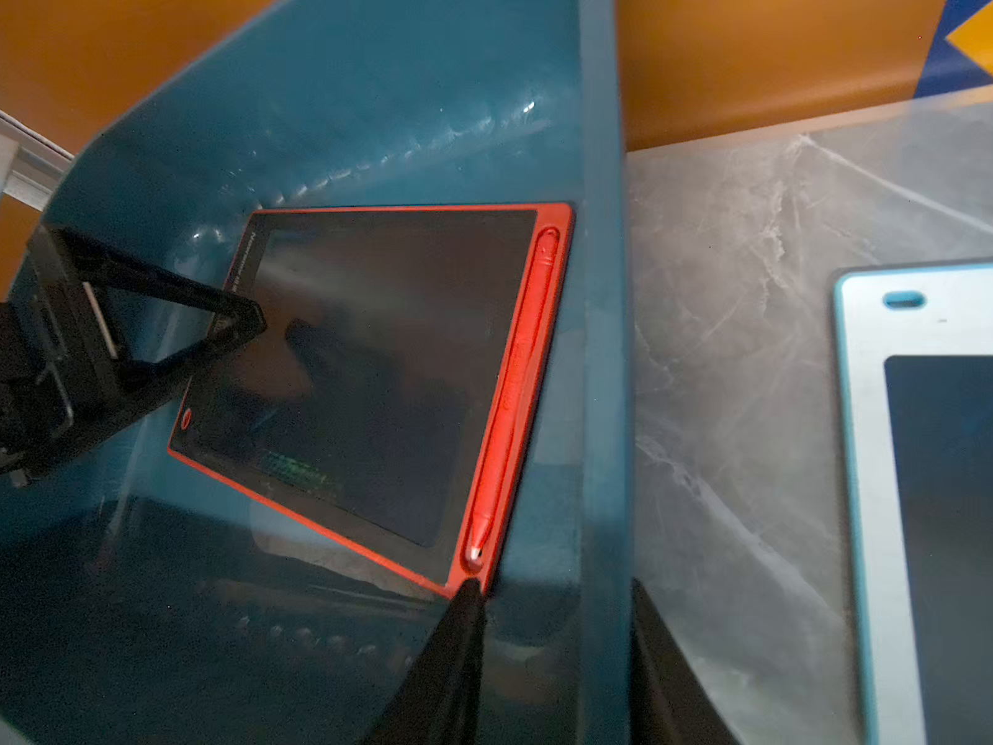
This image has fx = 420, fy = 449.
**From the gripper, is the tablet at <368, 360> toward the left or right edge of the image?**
left

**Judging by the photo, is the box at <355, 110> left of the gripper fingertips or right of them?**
left

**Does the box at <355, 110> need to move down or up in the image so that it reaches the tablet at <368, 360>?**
down

